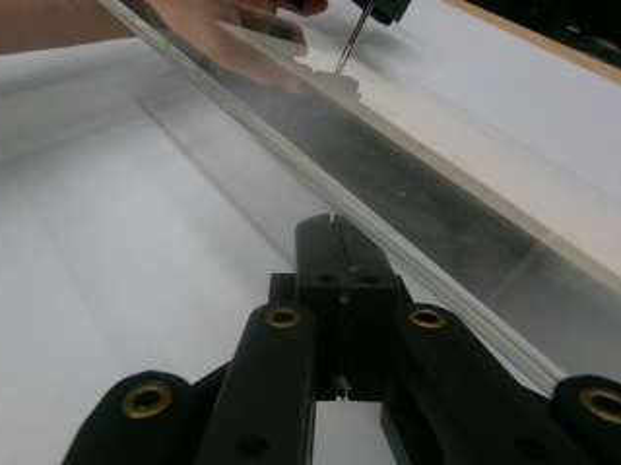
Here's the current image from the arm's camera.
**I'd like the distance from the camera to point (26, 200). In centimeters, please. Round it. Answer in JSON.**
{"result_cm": 22}

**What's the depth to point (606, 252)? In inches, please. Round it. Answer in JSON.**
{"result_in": 9}

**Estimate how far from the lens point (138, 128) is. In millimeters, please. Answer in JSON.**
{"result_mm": 268}

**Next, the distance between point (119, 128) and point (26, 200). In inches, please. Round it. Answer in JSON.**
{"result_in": 3}

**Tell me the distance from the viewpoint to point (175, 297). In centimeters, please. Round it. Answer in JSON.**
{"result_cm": 19}

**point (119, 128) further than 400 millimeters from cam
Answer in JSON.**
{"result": false}

